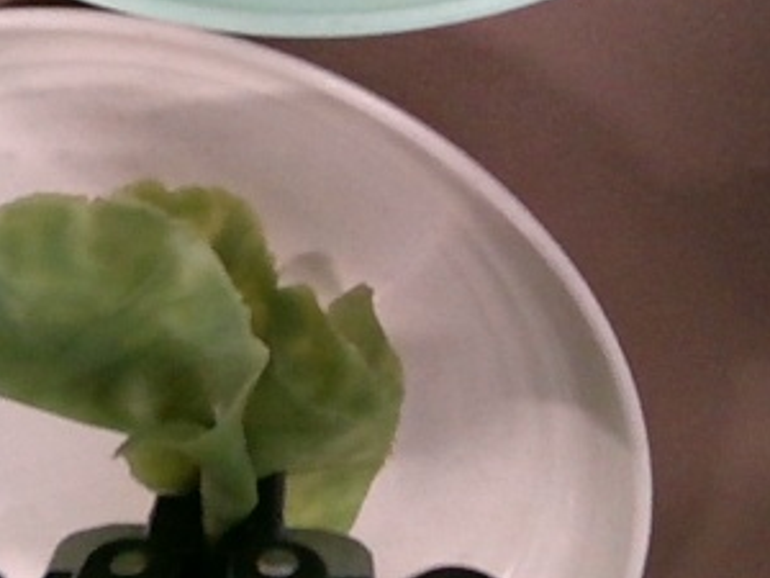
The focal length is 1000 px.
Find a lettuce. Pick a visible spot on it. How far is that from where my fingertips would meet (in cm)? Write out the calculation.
Where the fingertips would meet: pixel (228, 518), depth ~ 16.4 cm
Lettuce: pixel (132, 312), depth ~ 12.8 cm
Ahead = object depth - fingertip depth = 12.8 - 16.4 = -3.6 cm
Right of the fingertips ~ -1.0 cm
Down from the fingertips ~ -4.0 cm
Distance = sqrt(ahead**2 + right**2 + down**2) = sqrt((-3.6)**2 + (-1.0)**2 + (-4.0)**2) = 5.5 cm
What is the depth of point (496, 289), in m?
0.179
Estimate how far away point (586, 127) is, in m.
0.173
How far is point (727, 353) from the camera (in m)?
0.189
